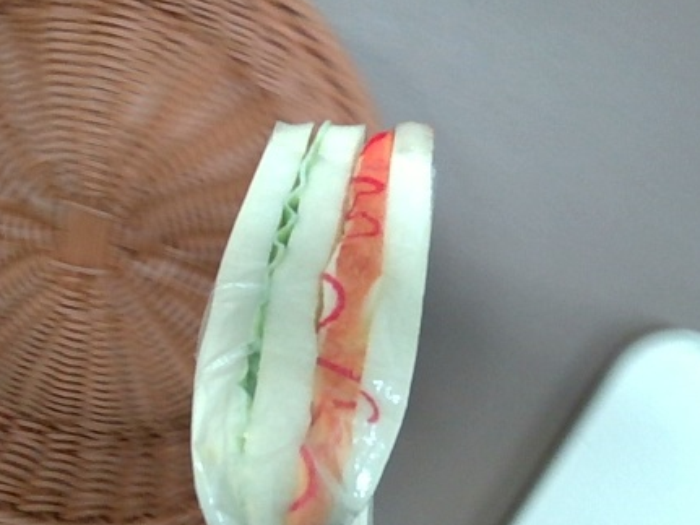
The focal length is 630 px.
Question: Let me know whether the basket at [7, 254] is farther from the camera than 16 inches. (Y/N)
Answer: N

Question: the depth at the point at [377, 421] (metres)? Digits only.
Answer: 0.133

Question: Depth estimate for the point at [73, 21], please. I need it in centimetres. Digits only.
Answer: 29.1

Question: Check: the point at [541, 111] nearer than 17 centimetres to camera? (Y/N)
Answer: N

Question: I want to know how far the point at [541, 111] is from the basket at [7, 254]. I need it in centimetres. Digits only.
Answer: 27.0

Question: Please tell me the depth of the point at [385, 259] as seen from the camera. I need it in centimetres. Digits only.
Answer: 15.0

